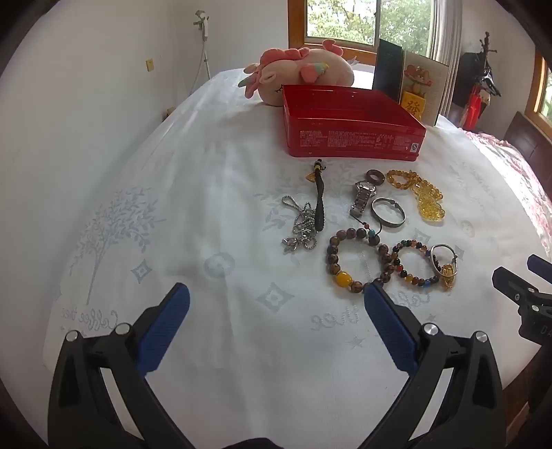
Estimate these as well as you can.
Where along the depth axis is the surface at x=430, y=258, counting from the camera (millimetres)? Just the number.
198
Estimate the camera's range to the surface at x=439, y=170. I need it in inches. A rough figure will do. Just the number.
12
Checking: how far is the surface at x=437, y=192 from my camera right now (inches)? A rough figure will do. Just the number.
11
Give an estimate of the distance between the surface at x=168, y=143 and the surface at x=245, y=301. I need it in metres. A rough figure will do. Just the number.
0.40
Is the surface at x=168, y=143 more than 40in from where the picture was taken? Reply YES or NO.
NO.
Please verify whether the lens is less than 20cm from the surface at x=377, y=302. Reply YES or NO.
YES.
